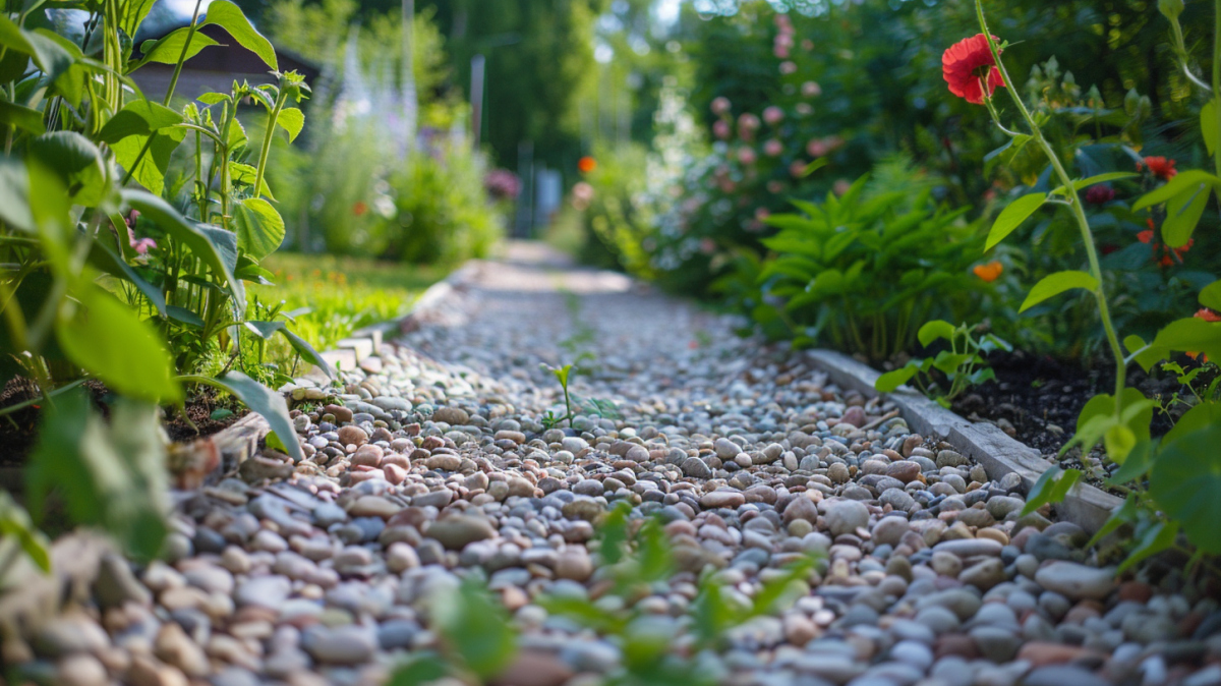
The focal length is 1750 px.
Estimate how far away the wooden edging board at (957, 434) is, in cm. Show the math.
Endpoints: (813, 350), (1106, 519)
True size ≈ 23.3 cm
Size in the image = √((1106 - 813)² + (519 - 350)²) = 338 px
Distance from the camera = focal length · true size / size in the image = 1750 · 23.3 / 338 = 120.6 cm
